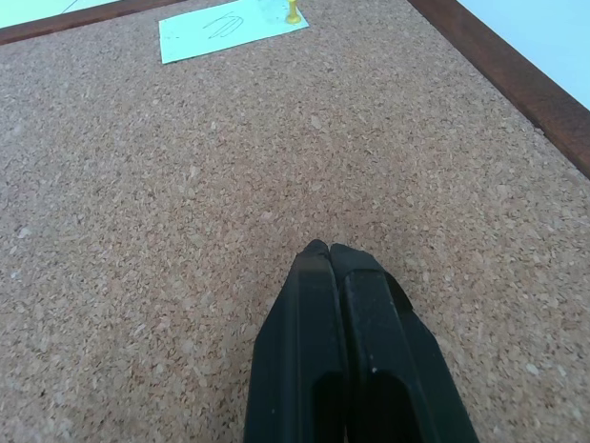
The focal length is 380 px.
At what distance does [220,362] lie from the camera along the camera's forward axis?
3.67 inches

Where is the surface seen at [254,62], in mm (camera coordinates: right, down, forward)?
(-18, -74, 173)

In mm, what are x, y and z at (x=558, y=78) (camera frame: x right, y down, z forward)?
(103, -56, 144)

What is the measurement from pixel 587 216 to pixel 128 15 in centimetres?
24.9

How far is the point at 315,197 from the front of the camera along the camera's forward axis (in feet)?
0.395

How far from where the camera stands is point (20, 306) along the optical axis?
0.110m

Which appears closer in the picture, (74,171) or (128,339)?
(128,339)

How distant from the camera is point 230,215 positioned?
12.0 cm

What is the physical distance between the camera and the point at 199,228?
0.119m

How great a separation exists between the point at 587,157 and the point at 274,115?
0.106m

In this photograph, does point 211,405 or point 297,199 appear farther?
point 297,199

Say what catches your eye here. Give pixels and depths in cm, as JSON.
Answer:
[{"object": "yellow-headed pin", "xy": [293, 9], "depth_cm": 19.7}]

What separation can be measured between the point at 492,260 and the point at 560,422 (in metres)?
0.039

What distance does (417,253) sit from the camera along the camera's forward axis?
0.104 metres

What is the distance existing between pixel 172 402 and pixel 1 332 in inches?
2.30

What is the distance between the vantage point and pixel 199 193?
12.8 centimetres

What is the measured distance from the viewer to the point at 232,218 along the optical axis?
0.120m

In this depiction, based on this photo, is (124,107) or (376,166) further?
(124,107)
